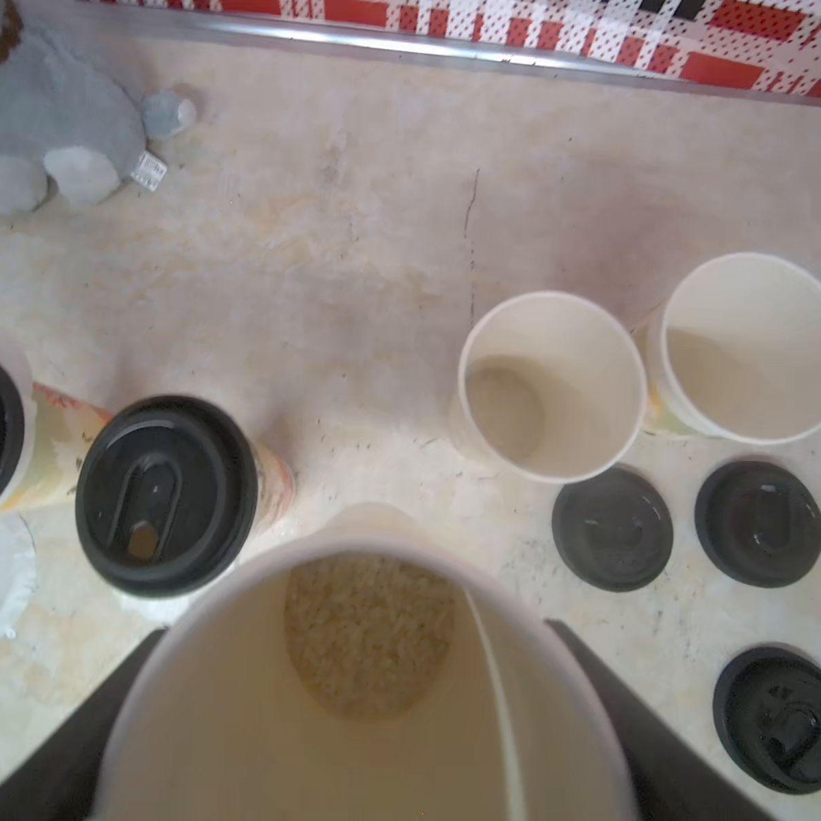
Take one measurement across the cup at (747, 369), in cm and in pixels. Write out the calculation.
True size ~ 8.8 cm
Edges: (734, 254), (757, 445)
Apparent size = sqrt((757 - 734)**2 + (445 - 254)**2) = 192 px
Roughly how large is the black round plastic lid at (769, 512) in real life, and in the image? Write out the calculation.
True size ~ 8.7 cm
Edges: (717, 565), (800, 482)
Apparent size = sqrt((800 - 717)**2 + (565 - 482)**2) = 117 px
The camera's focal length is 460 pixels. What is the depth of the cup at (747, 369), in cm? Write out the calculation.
Depth = focal length * true size / apparent size = 460 * 8.8 / 192 = 21.1 cm
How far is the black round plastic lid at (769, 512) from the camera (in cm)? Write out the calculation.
Depth = focal length * true size / apparent size = 460 * 8.7 / 117 = 34.2 cm
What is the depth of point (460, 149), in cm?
43.4
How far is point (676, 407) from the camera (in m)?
0.23
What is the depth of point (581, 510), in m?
0.36
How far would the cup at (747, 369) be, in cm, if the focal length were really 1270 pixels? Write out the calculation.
Depth = focal length * true size / apparent size = 1270 * 8.8 / 192 = 58.2 cm
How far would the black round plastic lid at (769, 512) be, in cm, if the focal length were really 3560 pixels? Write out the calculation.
Depth = focal length * true size / apparent size = 3560 * 8.7 / 117 = 264.7 cm
